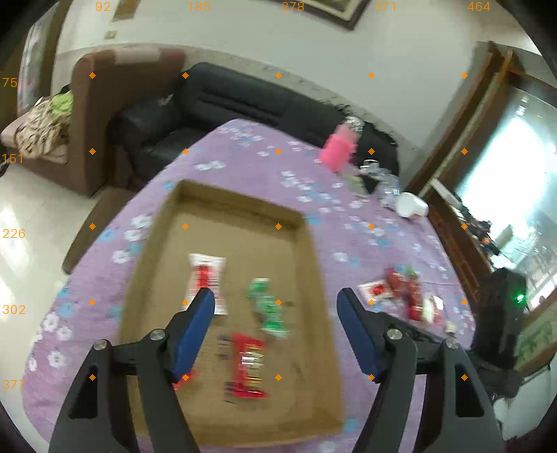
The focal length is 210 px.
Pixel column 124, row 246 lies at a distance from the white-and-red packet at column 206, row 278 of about 10.9 cm.
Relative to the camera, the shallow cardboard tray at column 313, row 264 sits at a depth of 28.5 cm.
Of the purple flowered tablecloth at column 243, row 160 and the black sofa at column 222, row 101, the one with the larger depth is the black sofa.
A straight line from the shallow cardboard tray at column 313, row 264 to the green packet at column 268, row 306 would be 9.4 cm long.
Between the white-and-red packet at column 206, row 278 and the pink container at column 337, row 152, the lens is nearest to the white-and-red packet.
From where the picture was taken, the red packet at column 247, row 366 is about 17.1 cm away.
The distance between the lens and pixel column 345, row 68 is 122.8 cm.
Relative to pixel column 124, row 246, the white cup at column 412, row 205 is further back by 39.5 cm.
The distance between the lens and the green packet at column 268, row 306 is 22.1 cm.
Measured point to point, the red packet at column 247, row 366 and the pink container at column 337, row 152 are 59.7 cm apart.
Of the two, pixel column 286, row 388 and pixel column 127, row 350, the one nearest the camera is pixel column 127, row 350.
